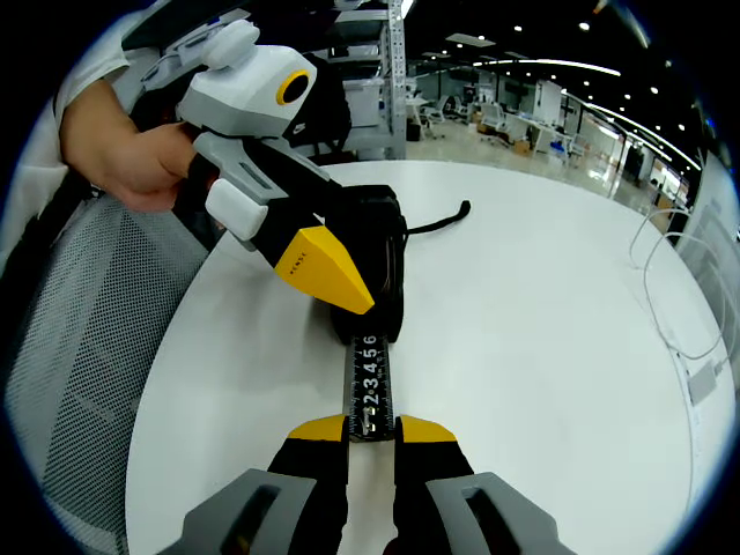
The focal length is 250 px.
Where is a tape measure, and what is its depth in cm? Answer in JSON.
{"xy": [371, 401], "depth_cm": 11.5}
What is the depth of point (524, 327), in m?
0.168
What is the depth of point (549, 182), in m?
0.394
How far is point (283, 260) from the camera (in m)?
0.107
